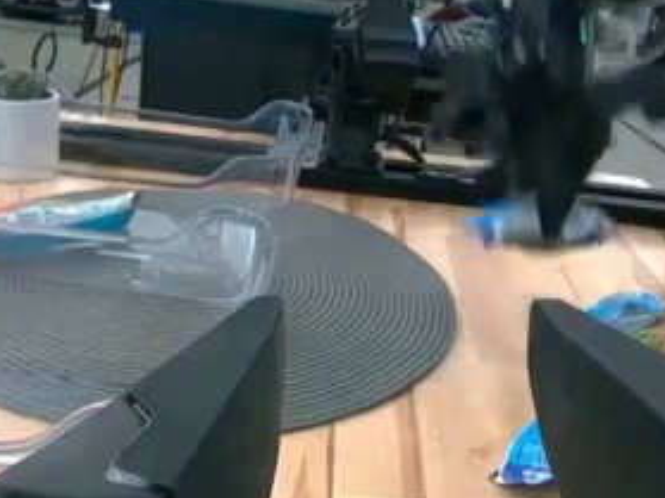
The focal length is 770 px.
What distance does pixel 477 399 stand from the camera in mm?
415

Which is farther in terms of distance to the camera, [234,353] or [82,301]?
[82,301]

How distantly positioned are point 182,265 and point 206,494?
16.72 inches

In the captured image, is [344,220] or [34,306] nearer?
[34,306]

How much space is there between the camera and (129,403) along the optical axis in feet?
0.244

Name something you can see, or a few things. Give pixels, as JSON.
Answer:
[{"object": "bar", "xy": [537, 225]}]

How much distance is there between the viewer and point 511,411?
0.410 m

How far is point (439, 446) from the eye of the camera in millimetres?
377

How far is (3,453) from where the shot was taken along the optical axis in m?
0.327

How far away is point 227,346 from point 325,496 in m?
0.268

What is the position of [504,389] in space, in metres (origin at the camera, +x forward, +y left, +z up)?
(0.428, -0.094, -0.076)

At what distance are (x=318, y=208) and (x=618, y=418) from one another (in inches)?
21.21

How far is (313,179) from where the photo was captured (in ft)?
2.284

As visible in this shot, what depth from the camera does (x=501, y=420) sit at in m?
0.401

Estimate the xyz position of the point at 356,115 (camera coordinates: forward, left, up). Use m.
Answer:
(0.692, -0.022, 0.121)

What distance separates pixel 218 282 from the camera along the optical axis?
1.573 feet

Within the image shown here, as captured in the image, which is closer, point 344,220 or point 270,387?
point 270,387

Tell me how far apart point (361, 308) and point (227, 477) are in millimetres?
412
